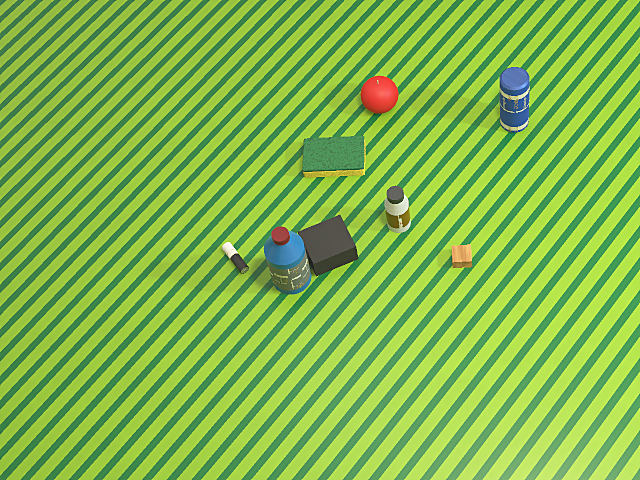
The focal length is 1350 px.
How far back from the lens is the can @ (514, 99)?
The can @ (514, 99) sits about 240 centimeters away.
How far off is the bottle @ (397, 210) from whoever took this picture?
I'd estimate 235 centimeters.
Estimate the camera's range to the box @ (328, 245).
236 centimeters, roughly.
